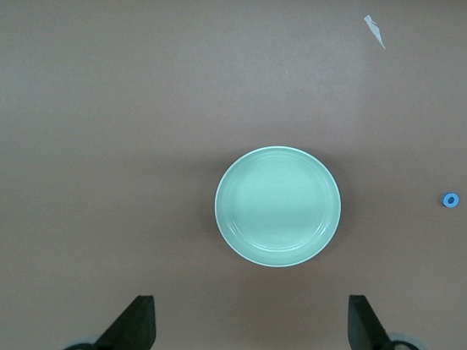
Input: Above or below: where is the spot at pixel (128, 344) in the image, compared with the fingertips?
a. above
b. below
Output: b.
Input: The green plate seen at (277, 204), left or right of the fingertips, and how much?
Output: Right: 1.6 cm.
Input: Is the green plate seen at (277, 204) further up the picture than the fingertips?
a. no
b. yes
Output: b.
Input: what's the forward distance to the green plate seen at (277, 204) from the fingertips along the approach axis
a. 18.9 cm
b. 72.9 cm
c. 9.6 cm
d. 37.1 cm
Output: d.
